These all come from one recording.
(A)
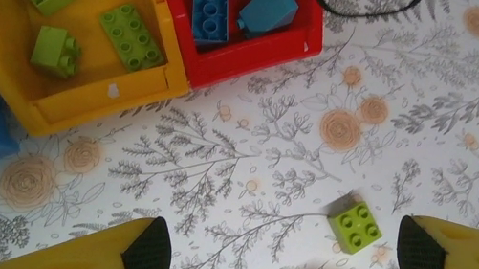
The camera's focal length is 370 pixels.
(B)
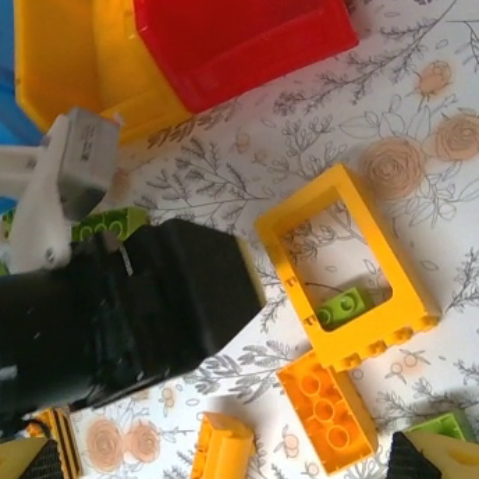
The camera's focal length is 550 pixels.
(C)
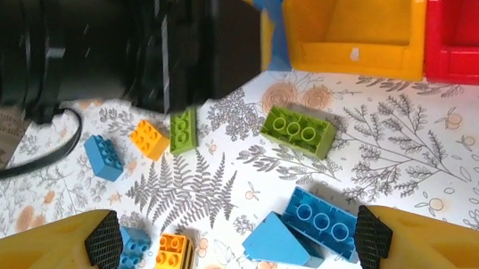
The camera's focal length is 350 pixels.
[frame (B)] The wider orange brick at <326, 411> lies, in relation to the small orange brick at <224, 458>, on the right side of it in the image.
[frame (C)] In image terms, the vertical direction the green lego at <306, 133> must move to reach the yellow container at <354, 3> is up.
